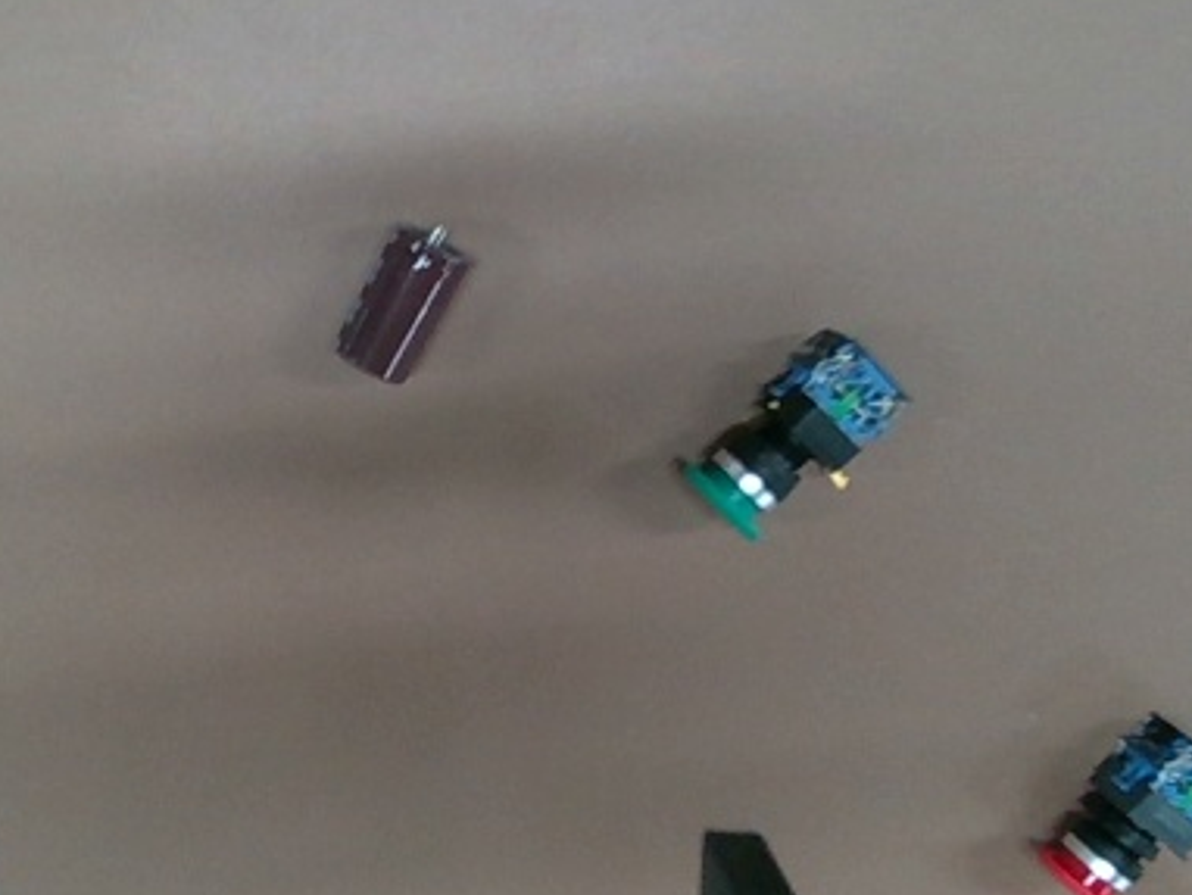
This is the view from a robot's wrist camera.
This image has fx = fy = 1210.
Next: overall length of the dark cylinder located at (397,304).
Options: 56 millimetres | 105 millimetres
56 millimetres
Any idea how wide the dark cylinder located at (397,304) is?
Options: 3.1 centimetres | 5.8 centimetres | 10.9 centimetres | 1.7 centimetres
3.1 centimetres
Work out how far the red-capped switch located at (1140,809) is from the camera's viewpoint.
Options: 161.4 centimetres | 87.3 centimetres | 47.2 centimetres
47.2 centimetres
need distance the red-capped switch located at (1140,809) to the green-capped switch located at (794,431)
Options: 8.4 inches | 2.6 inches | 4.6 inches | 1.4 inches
8.4 inches
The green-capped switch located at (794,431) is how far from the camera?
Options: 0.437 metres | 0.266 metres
0.437 metres
